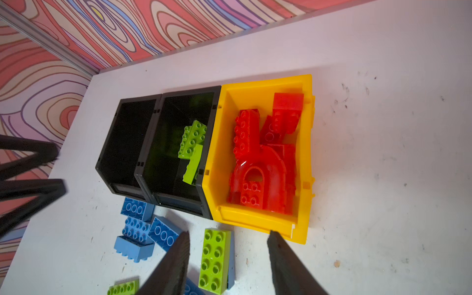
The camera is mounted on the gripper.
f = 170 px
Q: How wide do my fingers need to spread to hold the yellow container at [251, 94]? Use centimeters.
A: approx. 12.0 cm
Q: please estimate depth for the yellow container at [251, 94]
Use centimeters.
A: approx. 23.4 cm
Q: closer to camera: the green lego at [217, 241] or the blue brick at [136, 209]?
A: the green lego
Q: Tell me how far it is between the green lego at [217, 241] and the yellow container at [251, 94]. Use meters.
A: approx. 0.190 m
